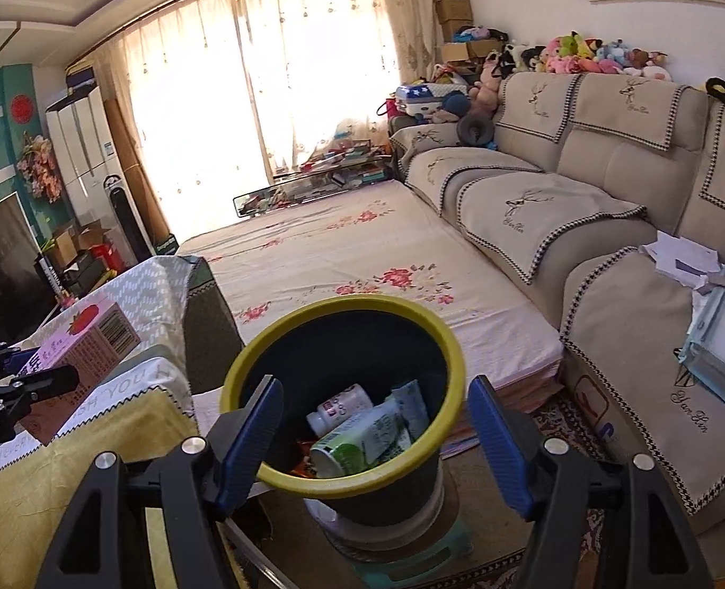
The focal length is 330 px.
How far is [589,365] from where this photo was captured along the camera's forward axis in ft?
2.122

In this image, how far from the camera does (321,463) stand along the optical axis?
32.0cm

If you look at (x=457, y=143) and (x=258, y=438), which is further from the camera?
(x=457, y=143)

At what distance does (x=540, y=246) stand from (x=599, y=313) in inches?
11.20

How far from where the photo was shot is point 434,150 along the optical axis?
172.3 centimetres

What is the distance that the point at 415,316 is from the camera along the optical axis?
334 mm

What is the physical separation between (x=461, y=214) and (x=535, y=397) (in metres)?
0.792

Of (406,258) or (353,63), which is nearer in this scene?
(406,258)

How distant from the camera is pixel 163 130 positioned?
84.15 inches

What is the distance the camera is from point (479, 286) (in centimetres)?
111.0

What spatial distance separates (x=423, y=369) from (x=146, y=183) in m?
2.886

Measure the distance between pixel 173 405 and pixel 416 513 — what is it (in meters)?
0.338

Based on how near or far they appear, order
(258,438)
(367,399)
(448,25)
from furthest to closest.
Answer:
(448,25) > (367,399) > (258,438)

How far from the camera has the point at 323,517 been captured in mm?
387

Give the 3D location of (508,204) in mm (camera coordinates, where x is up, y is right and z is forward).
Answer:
(312, 497, 1008)

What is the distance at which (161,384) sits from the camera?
259 mm

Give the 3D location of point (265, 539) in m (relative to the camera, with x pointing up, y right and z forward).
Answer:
(-0.658, -0.270, 0.666)

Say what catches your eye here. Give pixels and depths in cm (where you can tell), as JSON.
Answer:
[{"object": "carton", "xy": [86, 340]}, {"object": "bin", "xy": [250, 366], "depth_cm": 33.1}]
